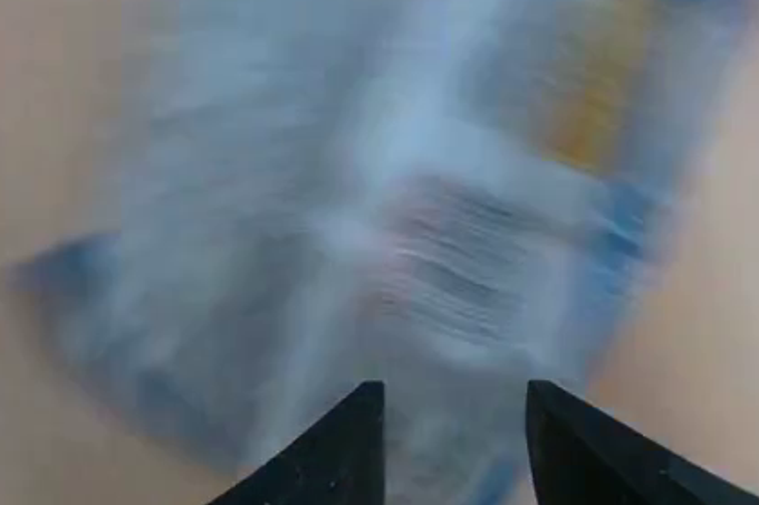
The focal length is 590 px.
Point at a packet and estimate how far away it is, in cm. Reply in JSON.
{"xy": [412, 209], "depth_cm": 14.2}
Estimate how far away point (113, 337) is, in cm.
13.8
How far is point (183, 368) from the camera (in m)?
0.137
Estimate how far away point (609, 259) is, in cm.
14.8
